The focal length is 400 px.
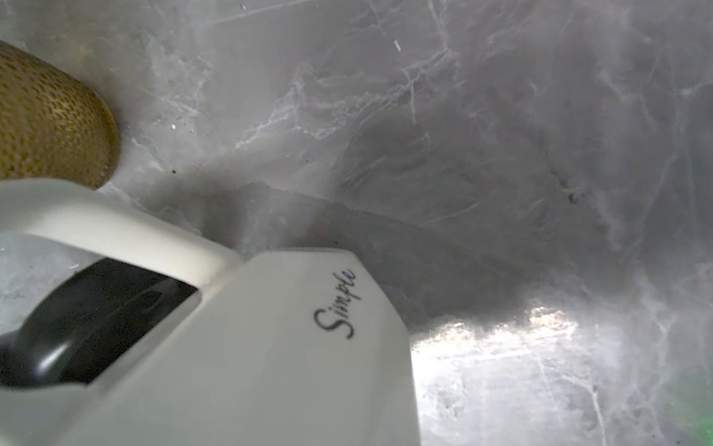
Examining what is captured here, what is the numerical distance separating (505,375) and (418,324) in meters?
0.043

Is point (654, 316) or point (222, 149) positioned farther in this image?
point (222, 149)

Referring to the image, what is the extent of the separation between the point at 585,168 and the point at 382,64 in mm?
88

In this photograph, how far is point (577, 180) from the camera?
0.147m

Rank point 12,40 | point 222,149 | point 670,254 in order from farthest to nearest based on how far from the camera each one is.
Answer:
point 12,40
point 222,149
point 670,254

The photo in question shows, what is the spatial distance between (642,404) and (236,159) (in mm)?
199

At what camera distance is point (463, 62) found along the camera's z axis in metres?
0.155

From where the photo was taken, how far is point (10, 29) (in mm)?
211

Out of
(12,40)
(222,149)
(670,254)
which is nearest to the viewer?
(670,254)

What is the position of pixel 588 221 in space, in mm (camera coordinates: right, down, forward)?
(92, 0, 148)

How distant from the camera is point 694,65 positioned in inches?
5.22

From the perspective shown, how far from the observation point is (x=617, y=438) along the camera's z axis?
0.152 meters

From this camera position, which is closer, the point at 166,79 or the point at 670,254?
the point at 670,254

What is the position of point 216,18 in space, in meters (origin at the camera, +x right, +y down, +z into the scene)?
(-0.056, -0.079, 0.182)

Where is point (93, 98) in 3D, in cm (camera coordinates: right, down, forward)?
(-11.2, -4.9, 19.5)

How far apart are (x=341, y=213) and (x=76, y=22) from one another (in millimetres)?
142

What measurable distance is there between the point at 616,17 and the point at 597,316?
4.16 inches

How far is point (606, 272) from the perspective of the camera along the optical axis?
0.484ft

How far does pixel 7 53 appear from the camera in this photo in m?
0.164

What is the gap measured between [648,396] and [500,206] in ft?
0.315

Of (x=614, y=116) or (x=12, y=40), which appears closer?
(x=614, y=116)

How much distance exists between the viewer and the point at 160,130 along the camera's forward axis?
196 millimetres

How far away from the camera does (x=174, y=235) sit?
114 mm
